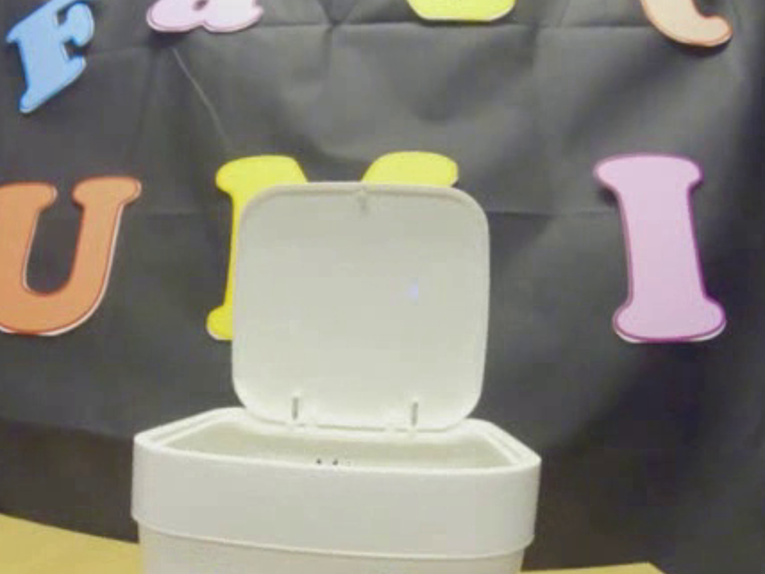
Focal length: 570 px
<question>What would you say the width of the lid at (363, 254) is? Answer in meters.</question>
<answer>0.186 meters</answer>
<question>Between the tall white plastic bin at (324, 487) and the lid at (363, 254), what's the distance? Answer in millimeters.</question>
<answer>228 millimeters</answer>
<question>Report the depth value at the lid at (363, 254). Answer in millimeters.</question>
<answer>411 millimeters</answer>
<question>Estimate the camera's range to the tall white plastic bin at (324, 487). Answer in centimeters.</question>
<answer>23.5 centimeters</answer>
